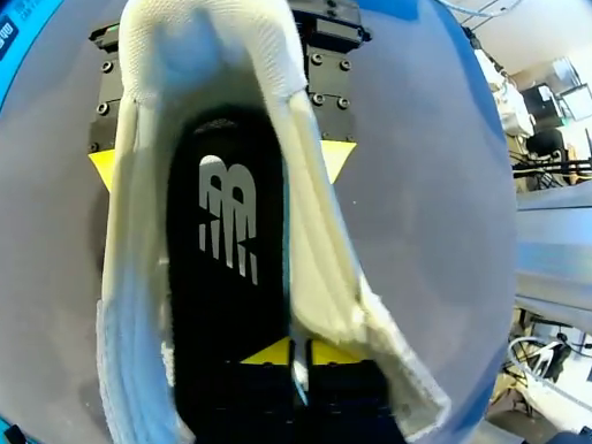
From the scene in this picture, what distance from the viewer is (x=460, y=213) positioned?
0.616ft

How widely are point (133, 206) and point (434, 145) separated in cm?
22.2

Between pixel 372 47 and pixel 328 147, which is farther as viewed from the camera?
pixel 372 47

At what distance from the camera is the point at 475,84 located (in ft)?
0.71

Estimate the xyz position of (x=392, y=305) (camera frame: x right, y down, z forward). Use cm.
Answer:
(7.3, 6.2, 16.5)

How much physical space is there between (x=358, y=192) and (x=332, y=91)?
3.30 inches

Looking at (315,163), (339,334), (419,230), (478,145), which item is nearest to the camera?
(315,163)

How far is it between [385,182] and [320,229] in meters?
0.12

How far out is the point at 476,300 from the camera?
0.623 feet

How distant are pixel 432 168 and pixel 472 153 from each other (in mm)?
76

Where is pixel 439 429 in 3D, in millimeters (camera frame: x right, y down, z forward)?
(179, 253, 177)

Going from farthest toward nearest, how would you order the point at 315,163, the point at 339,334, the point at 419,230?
the point at 419,230 → the point at 339,334 → the point at 315,163

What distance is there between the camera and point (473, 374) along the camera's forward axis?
0.19 meters

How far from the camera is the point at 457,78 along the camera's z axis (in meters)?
0.21

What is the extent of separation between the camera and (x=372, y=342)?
0.258 ft

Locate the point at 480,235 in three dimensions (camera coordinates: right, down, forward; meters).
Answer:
(0.187, 0.009, 0.195)

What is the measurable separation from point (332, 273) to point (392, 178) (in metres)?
0.12

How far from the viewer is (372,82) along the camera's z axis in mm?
175

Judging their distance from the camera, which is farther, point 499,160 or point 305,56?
point 499,160

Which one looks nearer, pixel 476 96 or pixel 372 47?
pixel 372 47

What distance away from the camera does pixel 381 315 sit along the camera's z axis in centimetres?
7.8

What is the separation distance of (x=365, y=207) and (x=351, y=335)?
0.331 feet

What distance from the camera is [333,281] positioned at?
0.08 m
